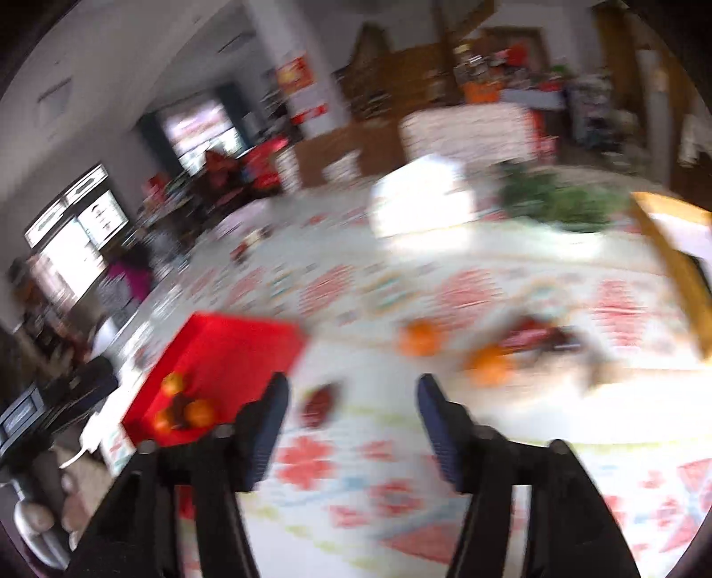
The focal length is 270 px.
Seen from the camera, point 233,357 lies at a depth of 0.336 m.
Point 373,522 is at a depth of 0.156 m.
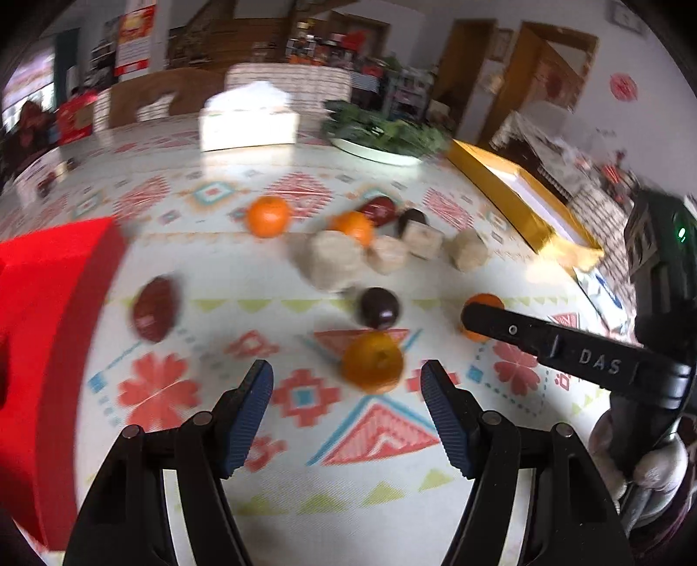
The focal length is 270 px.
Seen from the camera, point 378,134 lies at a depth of 0.355 m.
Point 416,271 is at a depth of 0.221 m.
